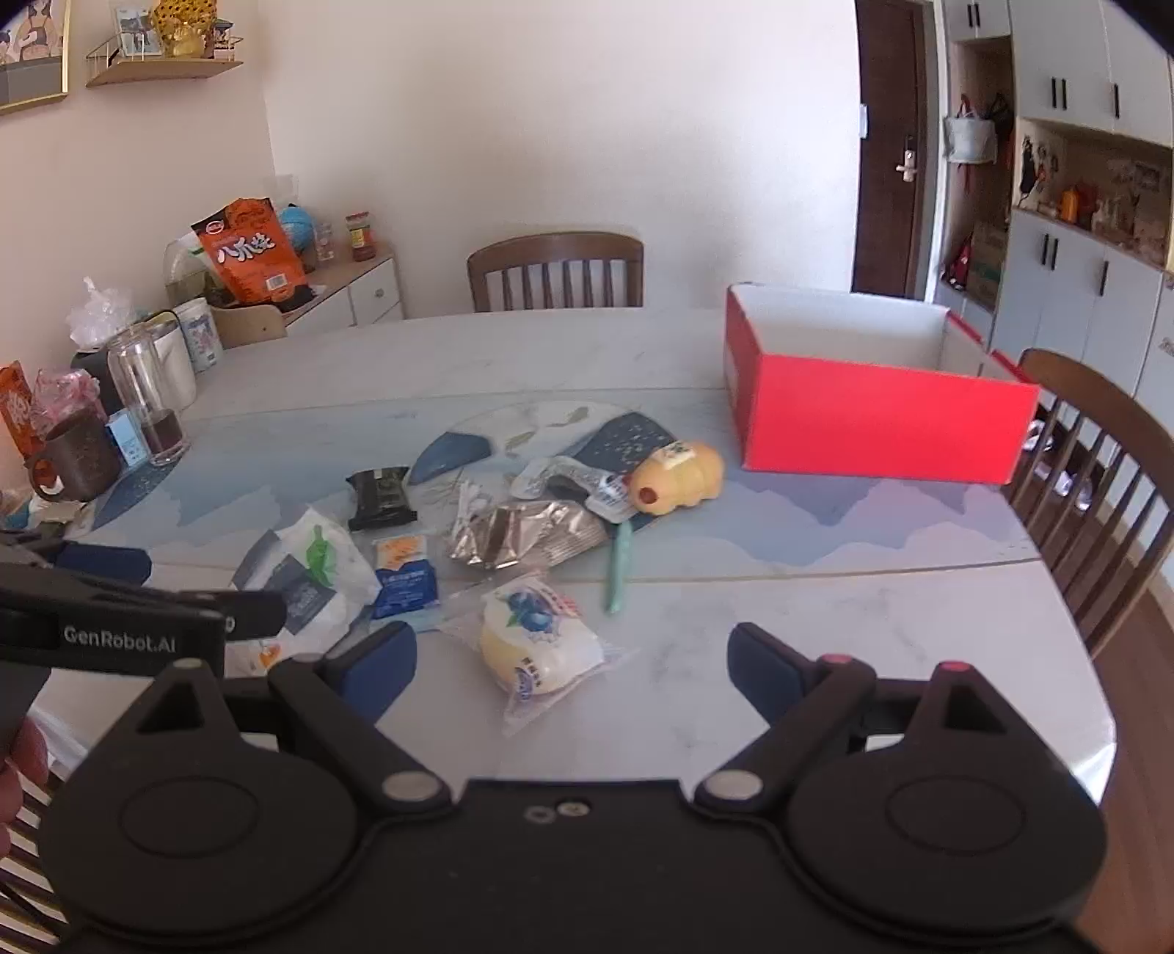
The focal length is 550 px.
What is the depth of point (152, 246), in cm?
81.1
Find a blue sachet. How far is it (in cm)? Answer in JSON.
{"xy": [405, 580], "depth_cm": 35.1}
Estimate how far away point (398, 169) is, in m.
1.218
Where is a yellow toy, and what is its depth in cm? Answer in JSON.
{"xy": [679, 477], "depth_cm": 38.4}
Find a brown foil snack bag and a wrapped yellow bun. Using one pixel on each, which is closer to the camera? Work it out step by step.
Brown foil snack bag: pixel (524, 539), depth ≈ 34.6 cm
Wrapped yellow bun: pixel (539, 646), depth ≈ 26.7 cm
Comparison: 26.7 < 34.6
Answer: wrapped yellow bun
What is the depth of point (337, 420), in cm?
58.1
